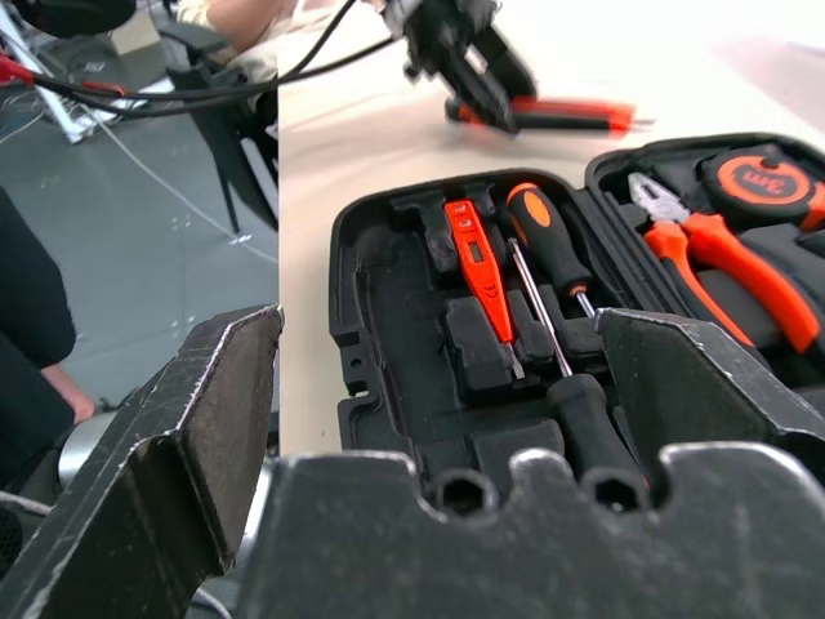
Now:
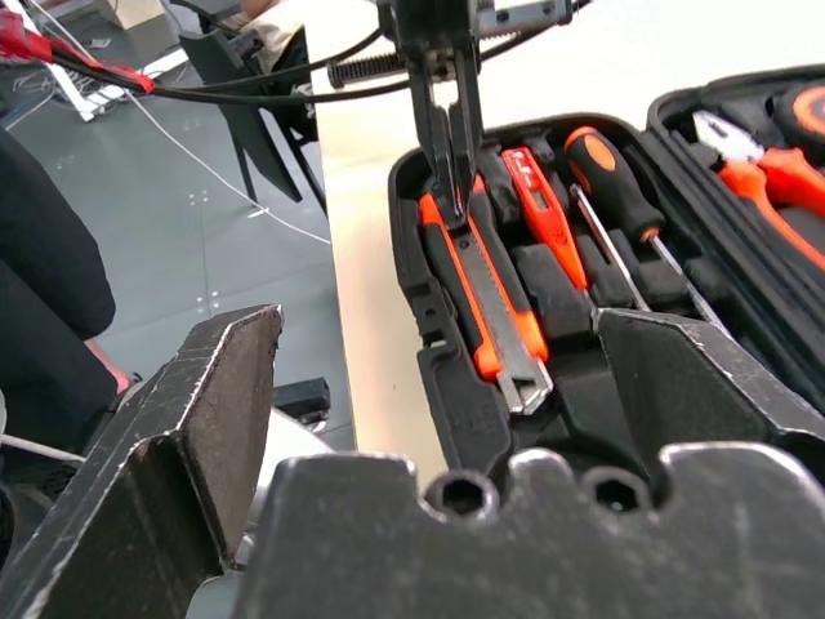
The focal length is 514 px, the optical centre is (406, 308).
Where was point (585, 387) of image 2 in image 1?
[498, 442]
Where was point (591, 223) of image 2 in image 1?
[524, 277]
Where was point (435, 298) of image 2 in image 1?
[363, 348]
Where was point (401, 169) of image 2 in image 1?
[346, 217]
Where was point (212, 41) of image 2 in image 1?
[196, 75]
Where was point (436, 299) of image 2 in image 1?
[364, 349]
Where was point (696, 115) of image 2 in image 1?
[631, 176]
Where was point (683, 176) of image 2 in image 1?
[612, 235]
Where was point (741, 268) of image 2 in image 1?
hidden
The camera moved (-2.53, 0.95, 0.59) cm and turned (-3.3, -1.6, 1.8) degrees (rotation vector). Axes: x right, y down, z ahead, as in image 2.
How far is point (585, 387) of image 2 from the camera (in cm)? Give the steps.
Match in image 1: (498, 442)
Lens distortion: small
Corrected for the turn = (498, 442) rotated by (3.3, 1.6, -1.8) degrees = (515, 408)
Disparity in x = 515 − 585 = -70 px
Pixels from centre = 515 − 406 = 109 px
Depth = (focal length × move right − pixels from centre × move ahead) / disparity = (514 × (-2.53) − 109 × 0.59) / (-70) = (-1300.42 − 64.31) / (-70) = -1364.73 / (-70) = 19.5 cm
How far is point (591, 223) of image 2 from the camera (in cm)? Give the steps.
Match in image 1: (524, 277)
Lens distortion: small
Corrected for the turn = (524, 277) rotated by (3.3, 1.6, -1.8) degrees = (538, 243)
Disparity in x = 538 − 591 = -53 px
Pixels from centre = 538 − 406 = 132 px
Depth = (focal length × move right − pixels from centre × move ahead) / disparity = (514 × (-2.53) − 132 × 0.59) / (-53) = (-1300.42 − 77.88) / (-53) = -1378.3 / (-53) = 26.0 cm
